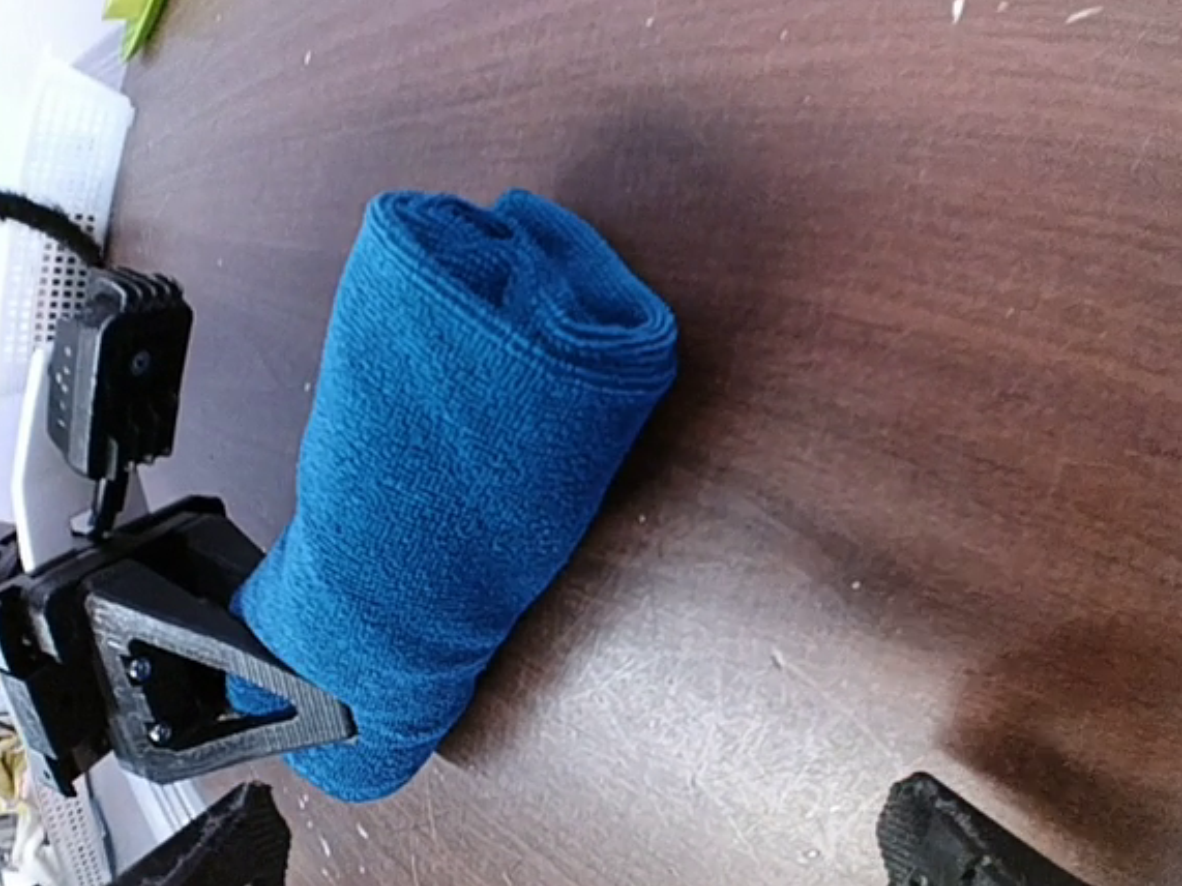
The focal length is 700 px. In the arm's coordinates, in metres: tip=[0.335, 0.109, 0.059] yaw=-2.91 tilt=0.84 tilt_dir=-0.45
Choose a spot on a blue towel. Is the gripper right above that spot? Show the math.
Blue towel: at (497, 365)
Going straight down, the gripper lands at: (746, 743)
Gap right in the picture ≈ -0.015 m
Gap up in the picture ≈ 0.069 m
Picture right, in the arm's axes = (cos(yaw), sin(yaw)) = (cos(-2.91), sin(-2.91)) = (-0.973, -0.230)
Picture up, in the arm's axes = (-sin(yaw), cos(yaw)) = (0.230, -0.973)
Move = gap right · picture right + gap up · picture up = -0.015 · (-0.973, -0.230) + 0.069 · (0.230, -0.973) = (0.030, -0.064) m
Goal = tip + move = (0.335, 0.109) + (0.030, -0.064) = (0.365, 0.045) m
Distance to move = √(0.030² + (-0.064)²) = 0.071 m
Lined up (within 0.02 m)? 0.071 ≥ 0.02, so no
